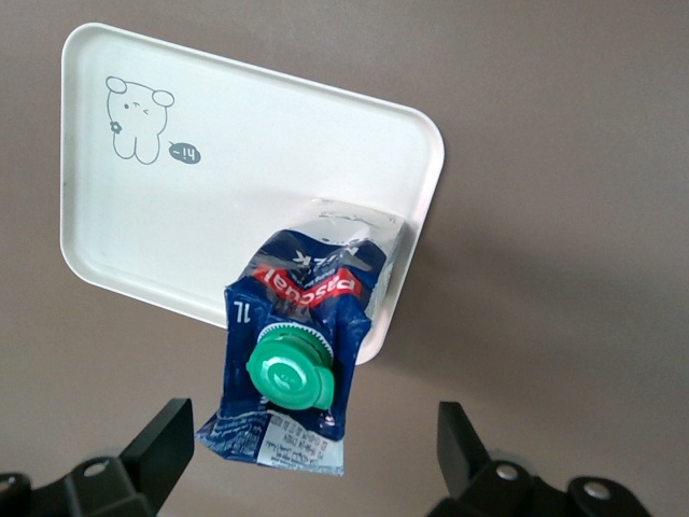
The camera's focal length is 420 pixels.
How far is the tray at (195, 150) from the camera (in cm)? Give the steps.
Actual span ≈ 22.5 cm
Edge pixels: (195, 318), (263, 69)
Span in the image = √((263 − 195)² + (318 − 69)²) = 258 px
Distance = focal length × actual span ÷ span in the image = 420 × 22.5 ÷ 258 = 36.6 cm
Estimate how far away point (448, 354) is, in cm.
36.2
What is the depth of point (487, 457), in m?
0.116
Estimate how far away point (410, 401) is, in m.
0.383
